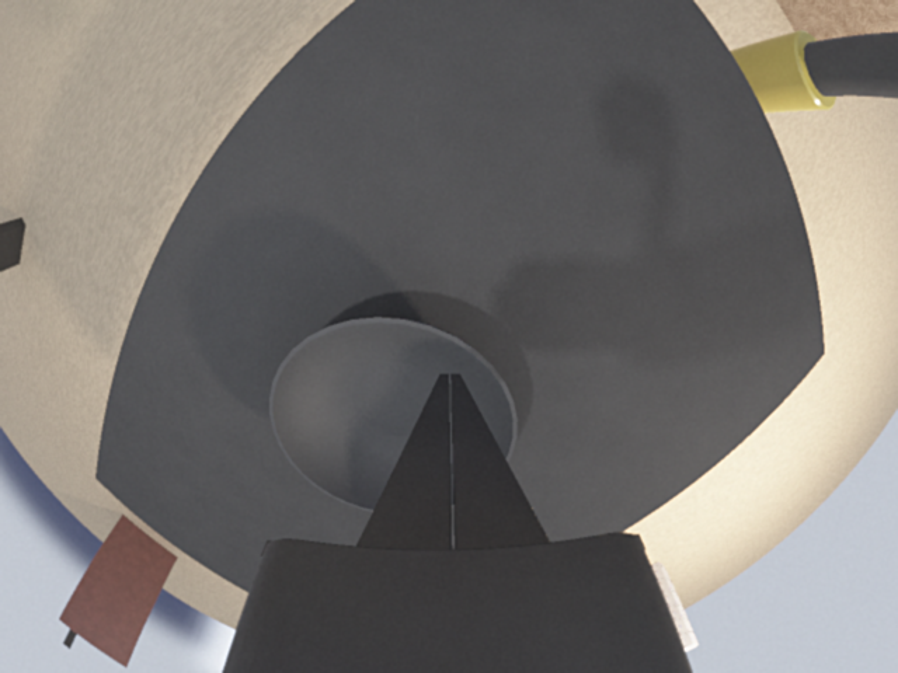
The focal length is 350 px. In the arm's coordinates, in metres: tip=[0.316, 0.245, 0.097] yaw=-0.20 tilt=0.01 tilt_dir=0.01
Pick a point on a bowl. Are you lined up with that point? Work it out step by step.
Bowl: pixel (373, 401)
Where the gripper would land: (448, 334)
Gap right in the picture ≈ -0.063 m
Gap up in the picture ≈ -0.081 m
Picture right, in the arm's axes = (cos(yaw), sin(yaw)) = (cos(-0.20), sin(-0.20)) = (0.980, -0.199)
Picture up, in the arm's axes = (-sin(yaw), cos(yaw)) = (0.199, 0.980)
Move = gap right * picture right + gap up * picture up = -0.063 * (0.980, -0.199) + (-0.081) * (0.199, 0.980) = (-0.078, -0.067) m
Goal = tip + move = (0.316, 0.245) + (-0.078, -0.067) = (0.238, 0.178) m
Distance to move = sqrt((-0.078)^2 + (-0.067)^2) = 0.103 m
Lined up (within 0.02 m)? 0.103 >= 0.02, so no
